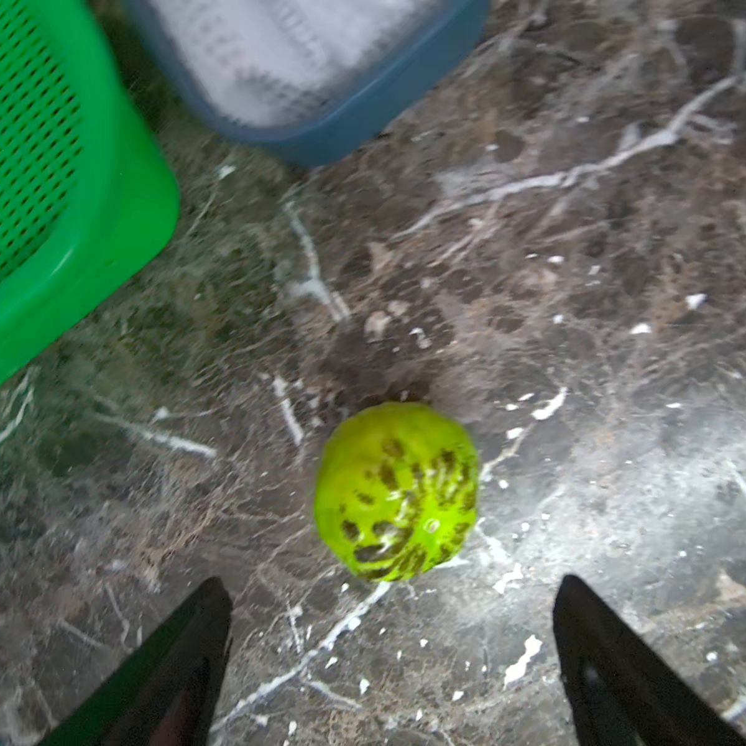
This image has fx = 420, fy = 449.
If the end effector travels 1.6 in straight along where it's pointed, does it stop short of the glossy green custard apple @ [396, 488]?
Yes
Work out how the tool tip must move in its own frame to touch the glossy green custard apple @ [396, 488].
0.1 in to the right; 1.0 in down; 2.4 in forward
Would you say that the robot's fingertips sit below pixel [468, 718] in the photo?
No
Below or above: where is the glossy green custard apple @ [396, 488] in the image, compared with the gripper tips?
Above
